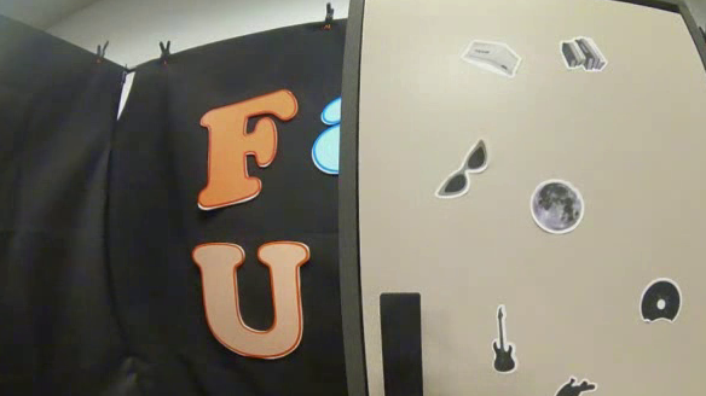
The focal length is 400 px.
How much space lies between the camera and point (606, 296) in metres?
0.255

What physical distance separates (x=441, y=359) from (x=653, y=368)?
0.616 feet

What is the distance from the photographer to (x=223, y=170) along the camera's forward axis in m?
0.980

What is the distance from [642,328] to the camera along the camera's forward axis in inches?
9.47

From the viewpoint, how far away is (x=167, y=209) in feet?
3.301

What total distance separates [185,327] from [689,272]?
1041 mm

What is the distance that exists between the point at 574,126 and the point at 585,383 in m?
0.248

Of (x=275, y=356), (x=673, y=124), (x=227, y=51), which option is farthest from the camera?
(x=227, y=51)

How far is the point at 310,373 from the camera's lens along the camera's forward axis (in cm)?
81.4

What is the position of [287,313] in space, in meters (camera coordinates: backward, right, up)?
(-0.853, -0.156, -0.291)

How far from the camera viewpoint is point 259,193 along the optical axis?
36.97 inches

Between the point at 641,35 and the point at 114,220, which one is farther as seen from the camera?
the point at 114,220

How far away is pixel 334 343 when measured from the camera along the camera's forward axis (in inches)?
31.94

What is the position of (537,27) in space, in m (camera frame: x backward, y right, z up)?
(-0.313, 0.160, 0.193)

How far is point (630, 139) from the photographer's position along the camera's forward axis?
27.3 cm

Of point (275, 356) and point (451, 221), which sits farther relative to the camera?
point (275, 356)

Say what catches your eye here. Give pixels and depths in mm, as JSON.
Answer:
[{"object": "dark vertical handle", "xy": [400, 370], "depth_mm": 277}, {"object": "guitar", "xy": [501, 345], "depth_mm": 269}, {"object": "shoe cabinet door", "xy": [547, 285], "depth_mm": 269}, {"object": "moon", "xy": [557, 207], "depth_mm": 278}, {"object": "disc", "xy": [660, 301], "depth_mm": 241}]

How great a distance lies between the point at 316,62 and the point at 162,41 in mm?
694
